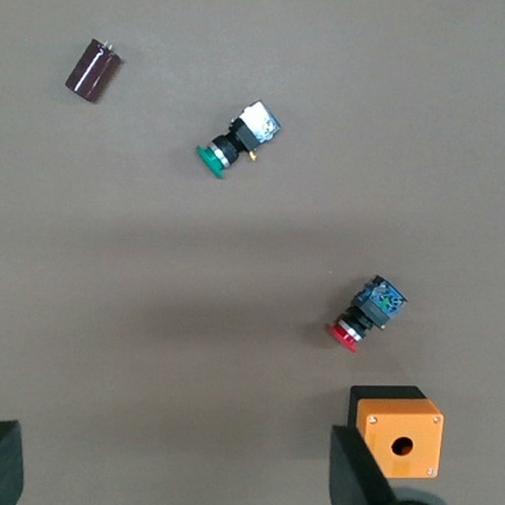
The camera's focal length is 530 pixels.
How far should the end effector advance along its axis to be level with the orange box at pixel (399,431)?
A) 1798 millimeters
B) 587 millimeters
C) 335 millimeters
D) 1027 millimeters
C) 335 millimeters
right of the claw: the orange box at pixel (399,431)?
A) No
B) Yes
B) Yes
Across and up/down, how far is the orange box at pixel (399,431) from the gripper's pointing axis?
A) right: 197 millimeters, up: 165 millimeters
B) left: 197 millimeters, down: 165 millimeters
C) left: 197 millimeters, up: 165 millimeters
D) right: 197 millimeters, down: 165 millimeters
D) right: 197 millimeters, down: 165 millimeters
